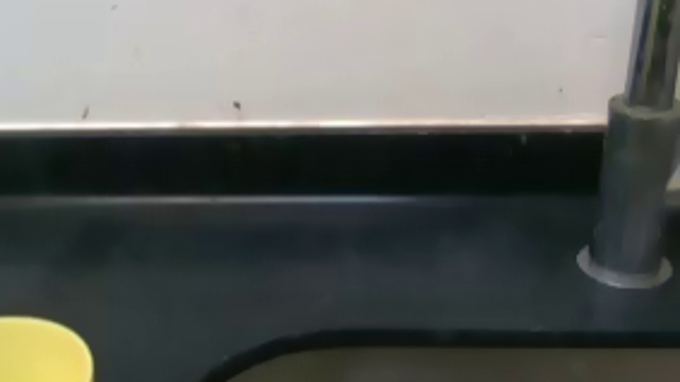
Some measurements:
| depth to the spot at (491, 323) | 39 centimetres |
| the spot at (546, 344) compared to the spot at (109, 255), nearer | The spot at (546, 344) |
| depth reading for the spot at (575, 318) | 39 centimetres |
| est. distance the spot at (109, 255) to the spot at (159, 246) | 3 centimetres |
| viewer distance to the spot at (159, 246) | 47 centimetres |
